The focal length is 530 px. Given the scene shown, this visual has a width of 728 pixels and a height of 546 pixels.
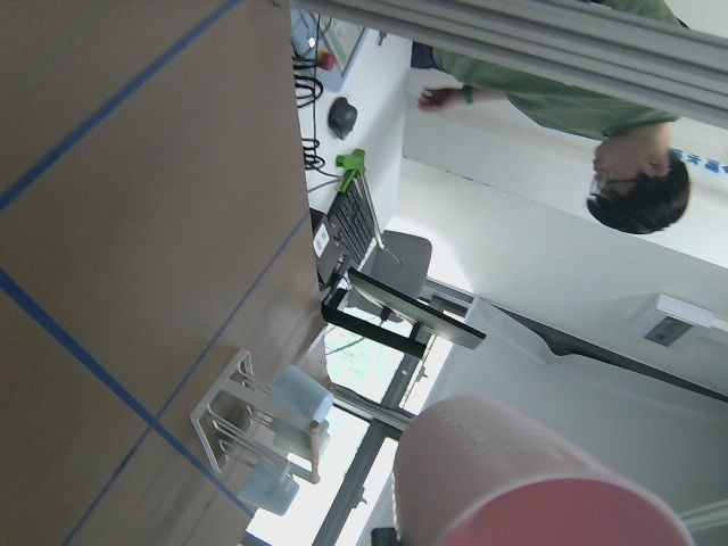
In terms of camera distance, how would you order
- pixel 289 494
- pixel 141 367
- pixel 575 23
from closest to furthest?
pixel 575 23
pixel 141 367
pixel 289 494

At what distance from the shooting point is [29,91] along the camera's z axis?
338 millimetres

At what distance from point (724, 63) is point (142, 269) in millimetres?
513

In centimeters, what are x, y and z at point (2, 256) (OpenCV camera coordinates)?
(-24.7, -1.3, 36.0)

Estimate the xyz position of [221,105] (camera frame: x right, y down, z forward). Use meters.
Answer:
(-0.138, -0.165, 0.510)

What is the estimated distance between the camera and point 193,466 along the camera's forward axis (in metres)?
0.706

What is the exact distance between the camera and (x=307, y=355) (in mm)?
949

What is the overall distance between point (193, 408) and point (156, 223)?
10.74 inches

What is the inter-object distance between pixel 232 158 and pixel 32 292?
23.8 centimetres

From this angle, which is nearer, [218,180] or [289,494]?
[218,180]

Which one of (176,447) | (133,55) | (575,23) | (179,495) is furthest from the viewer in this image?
(179,495)

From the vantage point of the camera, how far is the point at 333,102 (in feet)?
3.008

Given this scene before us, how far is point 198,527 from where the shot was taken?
2.566ft

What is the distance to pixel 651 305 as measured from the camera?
243.5cm

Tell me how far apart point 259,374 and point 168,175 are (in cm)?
39.6

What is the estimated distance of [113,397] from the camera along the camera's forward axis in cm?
51.1

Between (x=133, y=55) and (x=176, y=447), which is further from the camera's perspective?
(x=176, y=447)

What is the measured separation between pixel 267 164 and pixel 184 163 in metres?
0.139

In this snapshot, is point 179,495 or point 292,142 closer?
point 292,142

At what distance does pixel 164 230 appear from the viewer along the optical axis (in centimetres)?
49.7

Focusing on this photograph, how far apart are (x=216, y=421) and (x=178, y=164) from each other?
38.0 centimetres

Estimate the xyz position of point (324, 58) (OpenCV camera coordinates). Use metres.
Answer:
(-0.060, -0.326, 0.792)

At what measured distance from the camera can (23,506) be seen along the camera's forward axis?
17.79 inches
